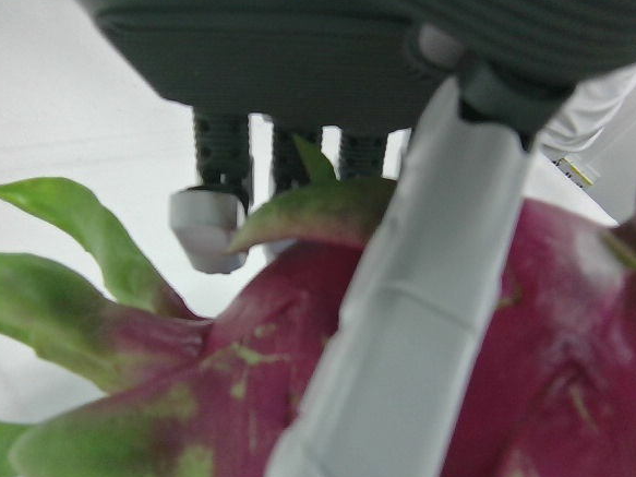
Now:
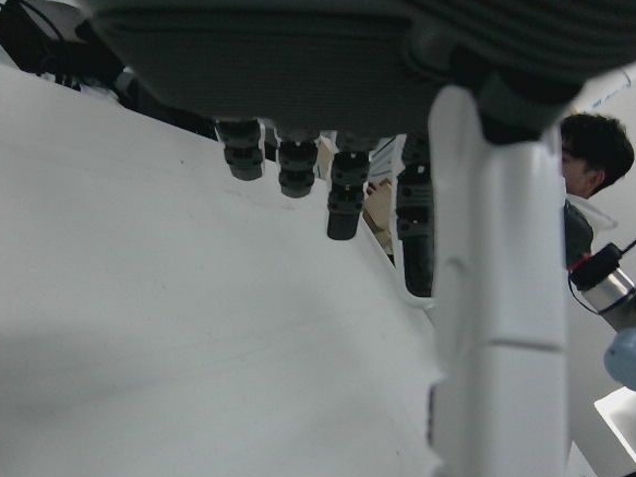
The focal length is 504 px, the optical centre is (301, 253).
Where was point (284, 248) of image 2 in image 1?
hidden
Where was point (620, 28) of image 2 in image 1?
on the gripper
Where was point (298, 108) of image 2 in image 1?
on the gripper
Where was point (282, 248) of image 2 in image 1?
hidden
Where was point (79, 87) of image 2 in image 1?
out of view
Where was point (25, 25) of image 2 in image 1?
out of view
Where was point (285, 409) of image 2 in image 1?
hidden
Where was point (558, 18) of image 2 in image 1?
on the gripper
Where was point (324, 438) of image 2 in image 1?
hidden
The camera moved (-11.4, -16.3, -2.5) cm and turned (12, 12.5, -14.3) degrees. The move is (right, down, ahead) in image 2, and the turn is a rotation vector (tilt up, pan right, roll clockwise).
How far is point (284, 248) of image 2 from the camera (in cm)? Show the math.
In image 1: hidden, so can't triangulate
Estimated depth ≈ 88.1 cm
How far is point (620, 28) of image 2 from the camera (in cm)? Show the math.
In image 1: it moves with the camera, so can't triangulate
Estimated depth ≈ 6.2 cm
